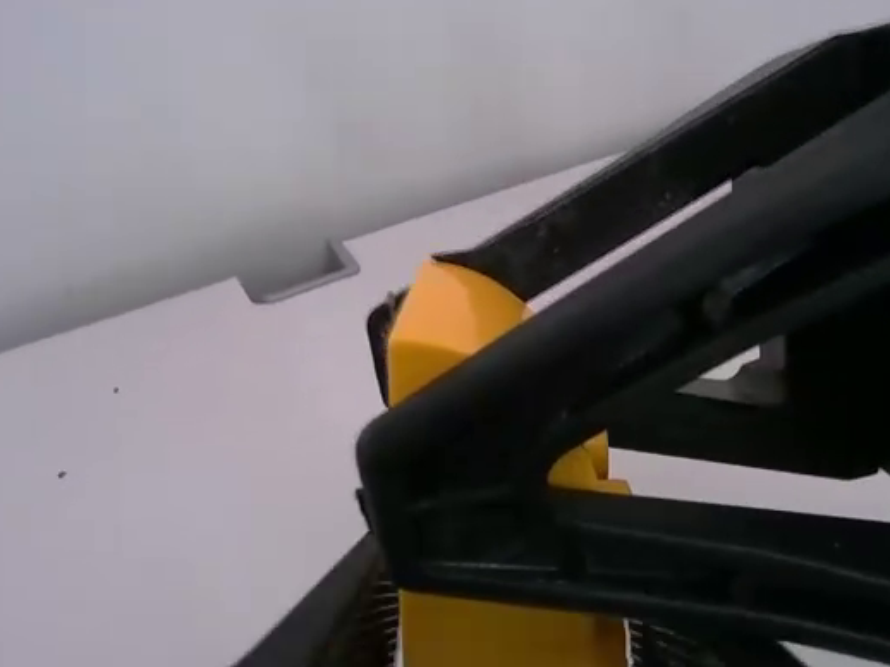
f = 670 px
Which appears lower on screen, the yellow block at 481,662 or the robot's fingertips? the yellow block at 481,662
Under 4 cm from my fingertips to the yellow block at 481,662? yes
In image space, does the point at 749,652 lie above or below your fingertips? below
